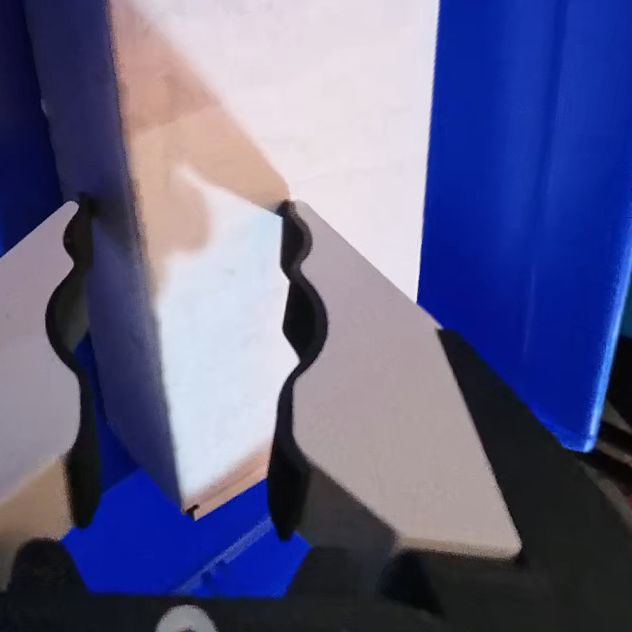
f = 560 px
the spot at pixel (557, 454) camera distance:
8.2 cm
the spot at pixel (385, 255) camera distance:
19.0 cm
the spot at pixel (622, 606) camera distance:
6.8 cm
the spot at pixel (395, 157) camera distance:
17.3 cm
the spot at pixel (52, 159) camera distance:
15.1 cm
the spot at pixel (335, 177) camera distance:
15.9 cm
